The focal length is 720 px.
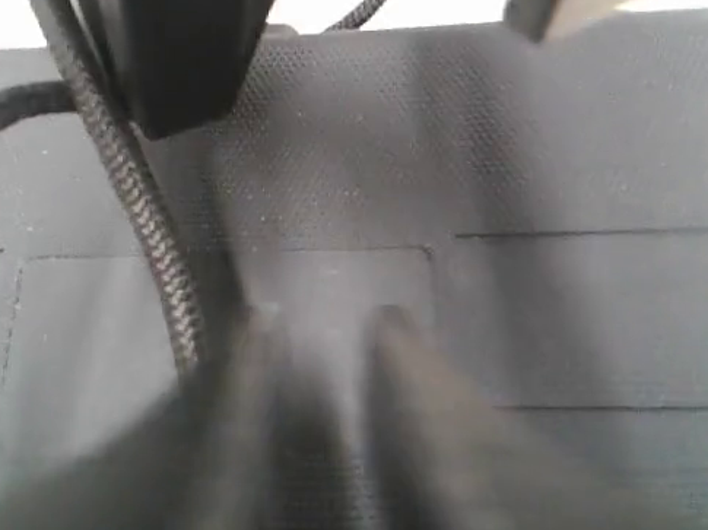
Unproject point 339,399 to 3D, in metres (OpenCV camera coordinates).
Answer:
(-0.003, 0.028, 0.152)

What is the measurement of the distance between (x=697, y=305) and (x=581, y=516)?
0.346 ft

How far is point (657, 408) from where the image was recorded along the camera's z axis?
0.148 meters

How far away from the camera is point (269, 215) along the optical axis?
16.6 cm

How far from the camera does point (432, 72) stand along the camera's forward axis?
173mm

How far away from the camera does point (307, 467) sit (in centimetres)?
14.8

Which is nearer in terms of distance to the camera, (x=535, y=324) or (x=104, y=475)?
(x=104, y=475)

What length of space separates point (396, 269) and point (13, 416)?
8.8cm

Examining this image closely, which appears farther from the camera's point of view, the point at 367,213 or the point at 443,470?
the point at 367,213

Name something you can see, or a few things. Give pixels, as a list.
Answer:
- cord [132, 194]

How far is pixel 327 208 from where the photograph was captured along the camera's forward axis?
16.6cm

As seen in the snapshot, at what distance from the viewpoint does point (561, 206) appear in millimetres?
161

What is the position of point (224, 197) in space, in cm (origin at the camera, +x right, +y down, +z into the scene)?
(-3.1, -1.6, 16.8)

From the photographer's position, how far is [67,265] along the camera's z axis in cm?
16.5

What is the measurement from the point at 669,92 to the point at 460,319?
0.240 feet

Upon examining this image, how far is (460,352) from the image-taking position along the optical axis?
153mm
